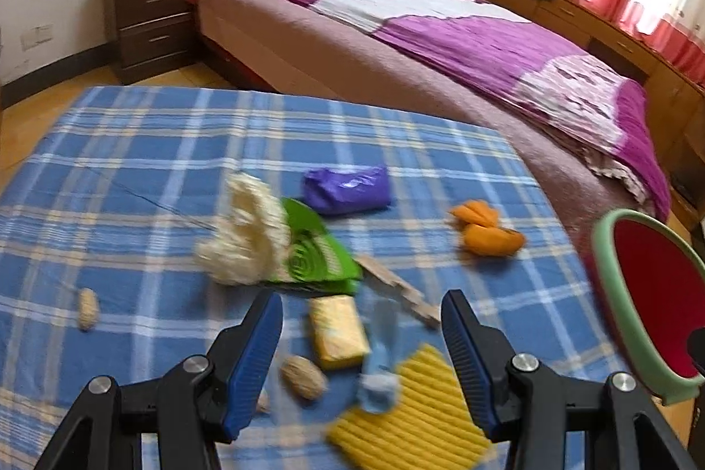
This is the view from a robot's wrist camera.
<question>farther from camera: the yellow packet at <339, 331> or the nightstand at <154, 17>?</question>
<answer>The nightstand, I'd say.</answer>
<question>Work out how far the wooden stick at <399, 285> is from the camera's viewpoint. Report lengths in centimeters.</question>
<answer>It's about 24 cm away.</answer>
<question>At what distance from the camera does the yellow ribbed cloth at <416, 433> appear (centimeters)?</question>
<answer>16 cm.</answer>
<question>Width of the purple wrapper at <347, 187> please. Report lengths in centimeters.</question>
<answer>Best guess: 4 cm.</answer>
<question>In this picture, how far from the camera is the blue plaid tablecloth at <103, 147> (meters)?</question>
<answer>I'd estimate 0.27 m.</answer>
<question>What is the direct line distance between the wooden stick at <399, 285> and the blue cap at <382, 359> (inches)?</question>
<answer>Estimated: 2 in.</answer>
